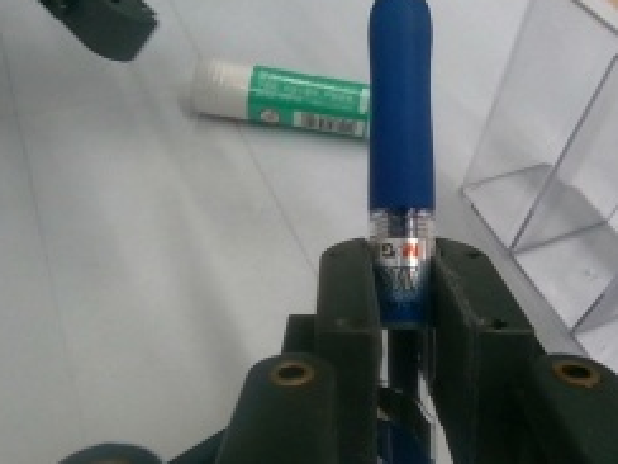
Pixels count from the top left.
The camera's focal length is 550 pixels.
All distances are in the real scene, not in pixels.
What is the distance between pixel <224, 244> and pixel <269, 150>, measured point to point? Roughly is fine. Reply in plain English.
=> It comes to 2 in.
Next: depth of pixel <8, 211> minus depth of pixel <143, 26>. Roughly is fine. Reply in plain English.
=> Around 3 in deeper.
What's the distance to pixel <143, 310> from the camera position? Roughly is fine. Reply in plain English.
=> Depth: 8 in.
